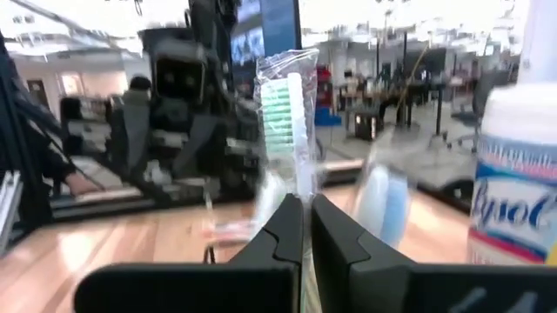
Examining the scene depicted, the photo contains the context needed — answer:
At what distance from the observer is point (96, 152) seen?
25.4cm

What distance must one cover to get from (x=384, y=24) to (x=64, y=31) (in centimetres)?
517.3

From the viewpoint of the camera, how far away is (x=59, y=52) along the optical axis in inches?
175.30

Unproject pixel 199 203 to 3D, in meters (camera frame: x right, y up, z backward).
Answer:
(-0.158, -0.094, -0.571)

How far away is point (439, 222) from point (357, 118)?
486.1cm

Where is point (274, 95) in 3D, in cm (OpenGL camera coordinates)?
(-0.2, 2.8, -12.6)

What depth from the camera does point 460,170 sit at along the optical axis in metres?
3.12

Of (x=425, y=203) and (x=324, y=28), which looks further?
(x=324, y=28)

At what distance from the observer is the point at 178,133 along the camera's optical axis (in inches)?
10.26

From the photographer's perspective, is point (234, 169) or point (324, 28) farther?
point (324, 28)

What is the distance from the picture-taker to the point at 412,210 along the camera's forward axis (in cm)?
49.6

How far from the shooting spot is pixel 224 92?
0.28 metres

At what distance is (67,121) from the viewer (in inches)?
9.40

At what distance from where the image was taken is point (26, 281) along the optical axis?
36.6 centimetres

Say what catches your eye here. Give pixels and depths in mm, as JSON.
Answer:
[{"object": "wrapped green toothbrush", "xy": [283, 113], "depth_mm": 124}]

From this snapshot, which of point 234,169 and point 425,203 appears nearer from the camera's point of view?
point 234,169

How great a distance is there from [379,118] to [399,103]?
1.435 ft

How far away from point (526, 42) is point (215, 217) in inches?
225.34
